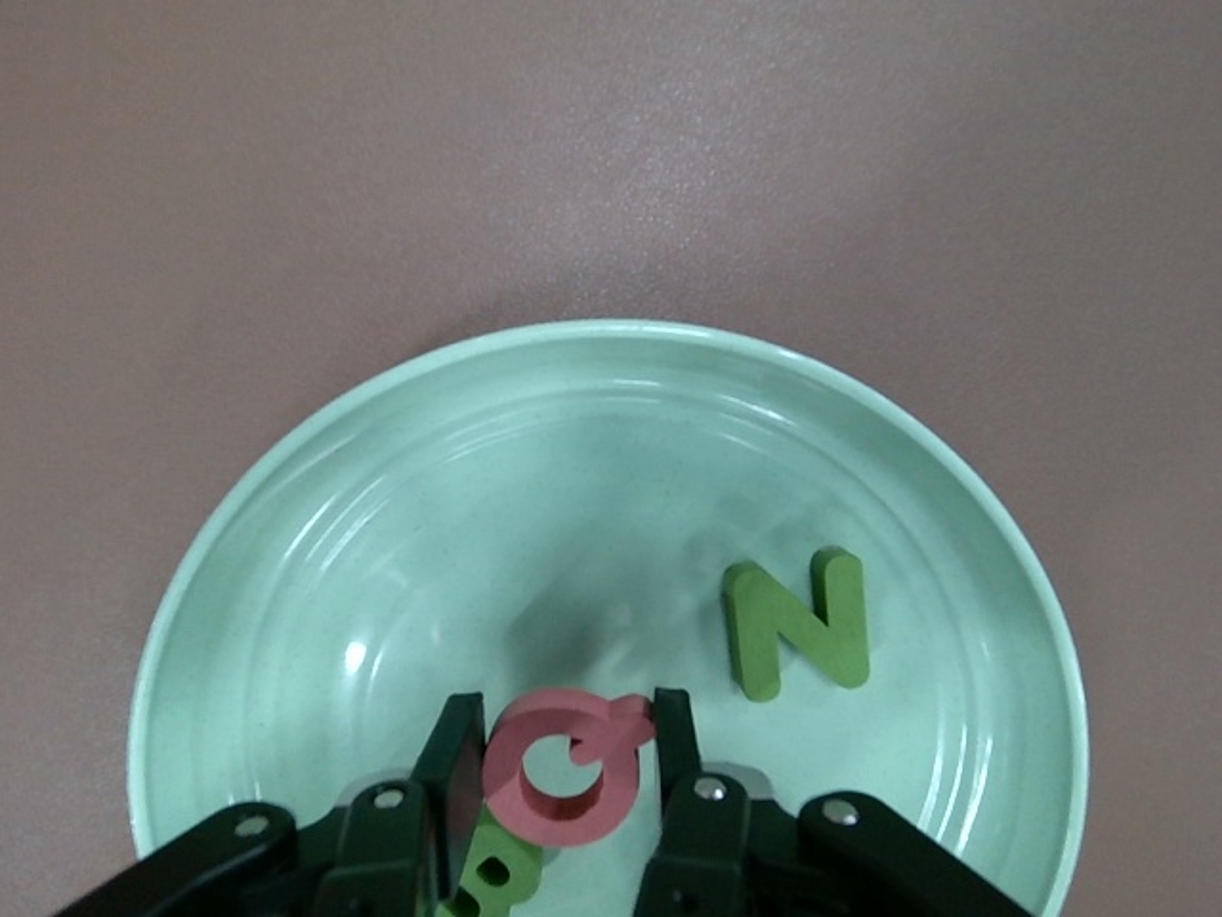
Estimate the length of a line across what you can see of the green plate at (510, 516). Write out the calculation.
Physical size ≈ 17.6 cm
Edge pixels: (177, 573), (1065, 631)
Size in pixels = √((1065 - 177)² + (631 - 573)²) = 890 px
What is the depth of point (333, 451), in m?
0.148
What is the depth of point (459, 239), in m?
0.160
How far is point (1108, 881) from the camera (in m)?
0.186
